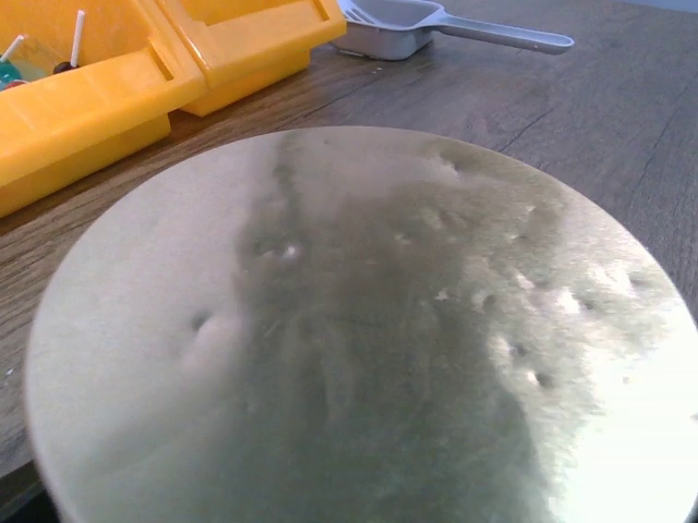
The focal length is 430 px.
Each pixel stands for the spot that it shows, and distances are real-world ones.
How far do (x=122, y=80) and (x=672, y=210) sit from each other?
236 millimetres

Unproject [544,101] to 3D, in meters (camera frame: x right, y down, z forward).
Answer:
(0.117, -0.100, 0.260)

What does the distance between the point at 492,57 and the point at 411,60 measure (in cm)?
6.2

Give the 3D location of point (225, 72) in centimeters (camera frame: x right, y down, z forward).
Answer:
(-6.1, -9.2, 20.2)

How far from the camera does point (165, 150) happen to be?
0.687 feet

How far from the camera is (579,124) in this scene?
0.780 feet

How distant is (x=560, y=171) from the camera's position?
0.201m

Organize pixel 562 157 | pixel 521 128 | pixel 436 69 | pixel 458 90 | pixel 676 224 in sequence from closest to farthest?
pixel 676 224 < pixel 562 157 < pixel 521 128 < pixel 458 90 < pixel 436 69

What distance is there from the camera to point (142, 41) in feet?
0.619

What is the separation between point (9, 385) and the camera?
0.380 feet

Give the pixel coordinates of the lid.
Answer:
(360,328)

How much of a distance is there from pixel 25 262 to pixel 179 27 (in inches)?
4.66

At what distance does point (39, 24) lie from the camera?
0.224 m

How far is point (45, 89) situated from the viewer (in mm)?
154

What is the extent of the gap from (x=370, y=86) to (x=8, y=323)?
0.226 meters

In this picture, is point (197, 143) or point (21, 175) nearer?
point (21, 175)

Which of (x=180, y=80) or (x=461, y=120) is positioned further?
(x=461, y=120)

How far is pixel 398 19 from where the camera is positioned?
35.5cm
